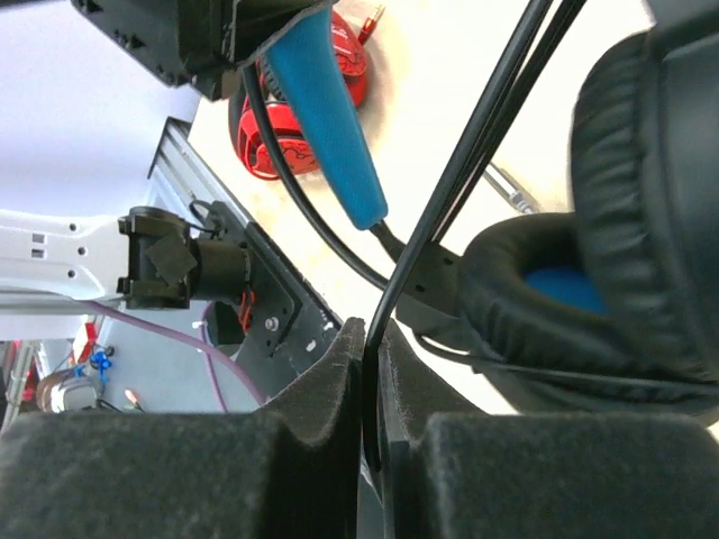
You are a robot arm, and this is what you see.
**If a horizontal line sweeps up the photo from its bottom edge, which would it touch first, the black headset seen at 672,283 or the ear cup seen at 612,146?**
the black headset

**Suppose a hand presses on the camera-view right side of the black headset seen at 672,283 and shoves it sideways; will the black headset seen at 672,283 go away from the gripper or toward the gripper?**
toward the gripper

